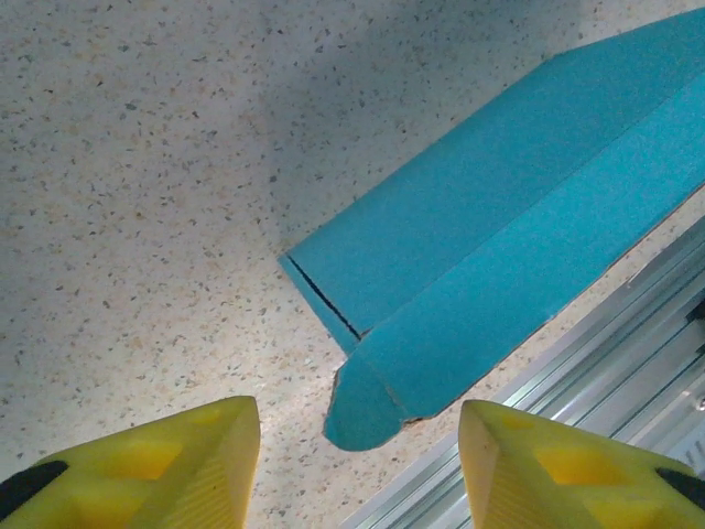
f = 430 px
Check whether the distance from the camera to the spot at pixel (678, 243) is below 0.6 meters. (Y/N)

Y

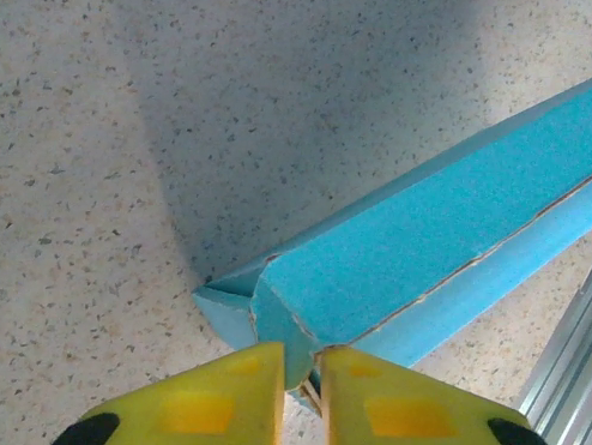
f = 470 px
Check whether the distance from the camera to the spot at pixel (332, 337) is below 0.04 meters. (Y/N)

N

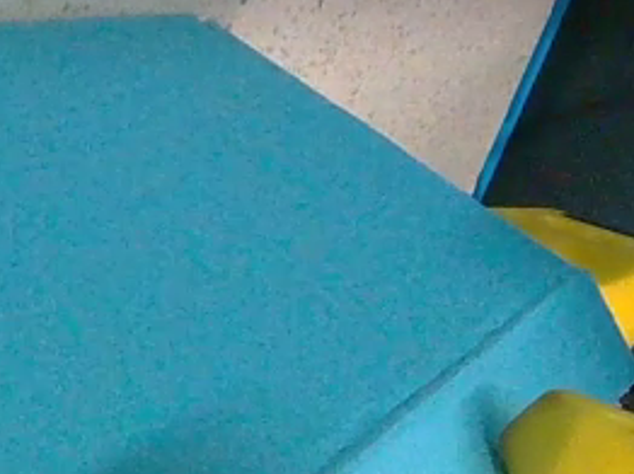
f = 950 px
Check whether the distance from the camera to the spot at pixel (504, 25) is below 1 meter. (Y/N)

Y

